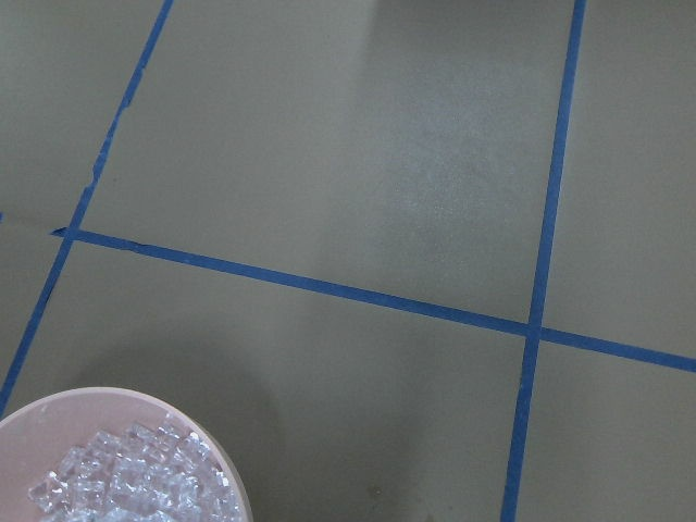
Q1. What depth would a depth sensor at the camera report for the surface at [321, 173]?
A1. Maybe 44.4cm.

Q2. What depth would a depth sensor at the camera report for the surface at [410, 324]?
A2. Maybe 39.9cm.

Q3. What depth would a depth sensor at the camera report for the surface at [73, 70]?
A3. Maybe 49.9cm.

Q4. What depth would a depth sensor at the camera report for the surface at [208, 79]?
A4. Maybe 48.2cm.

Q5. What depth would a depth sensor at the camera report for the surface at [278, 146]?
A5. Maybe 45.5cm.

